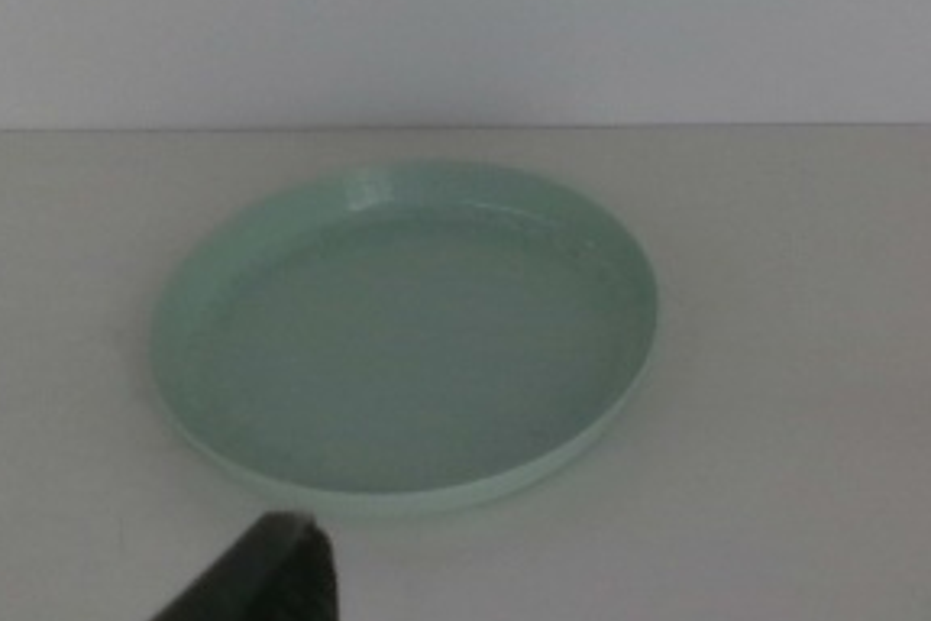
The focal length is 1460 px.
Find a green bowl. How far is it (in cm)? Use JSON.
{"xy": [405, 318], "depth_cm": 55.5}
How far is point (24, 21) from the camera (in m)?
0.636
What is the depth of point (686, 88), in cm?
65.1
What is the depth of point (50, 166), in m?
0.650
